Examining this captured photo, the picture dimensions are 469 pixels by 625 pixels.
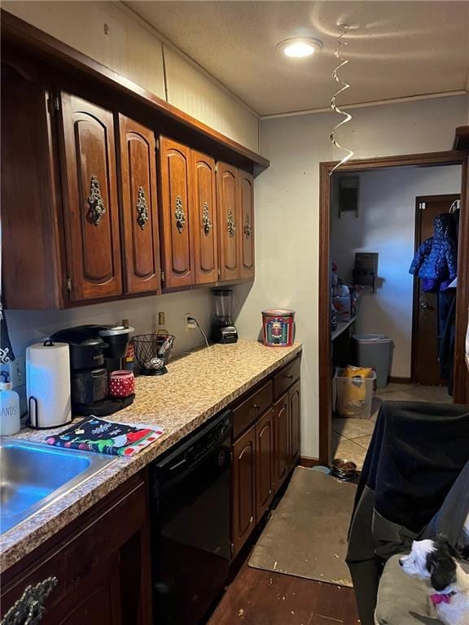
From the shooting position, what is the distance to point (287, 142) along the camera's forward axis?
3.15 meters

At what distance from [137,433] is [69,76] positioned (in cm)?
122

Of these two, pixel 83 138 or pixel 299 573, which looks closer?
pixel 83 138

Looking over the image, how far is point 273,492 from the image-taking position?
2.75 m

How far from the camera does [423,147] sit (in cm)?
286

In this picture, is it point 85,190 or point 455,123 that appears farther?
point 455,123

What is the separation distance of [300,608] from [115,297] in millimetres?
1570

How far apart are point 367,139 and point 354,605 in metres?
2.57

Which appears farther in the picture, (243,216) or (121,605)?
(243,216)

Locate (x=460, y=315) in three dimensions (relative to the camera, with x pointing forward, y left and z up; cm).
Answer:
(278, -134, -2)

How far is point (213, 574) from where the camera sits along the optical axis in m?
1.97

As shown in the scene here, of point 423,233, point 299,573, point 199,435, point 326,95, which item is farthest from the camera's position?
point 423,233

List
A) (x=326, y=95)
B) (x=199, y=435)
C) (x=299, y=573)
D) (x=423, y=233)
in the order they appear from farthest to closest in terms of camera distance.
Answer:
(x=423, y=233)
(x=326, y=95)
(x=299, y=573)
(x=199, y=435)

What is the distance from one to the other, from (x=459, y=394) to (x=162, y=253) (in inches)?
75.6

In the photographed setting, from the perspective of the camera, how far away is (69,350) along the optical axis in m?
1.71

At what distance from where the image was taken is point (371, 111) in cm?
294

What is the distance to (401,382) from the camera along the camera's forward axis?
5.36 meters

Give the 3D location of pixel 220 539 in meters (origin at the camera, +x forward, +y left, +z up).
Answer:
(2.03, 0.06, -0.98)

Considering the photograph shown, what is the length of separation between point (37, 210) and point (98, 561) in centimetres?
109

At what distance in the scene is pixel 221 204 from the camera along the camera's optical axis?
2.73m

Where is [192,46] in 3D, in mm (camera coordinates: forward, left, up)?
(2111, 188, 1193)

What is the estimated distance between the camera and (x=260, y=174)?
3238mm

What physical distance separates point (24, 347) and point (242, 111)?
1.97 metres
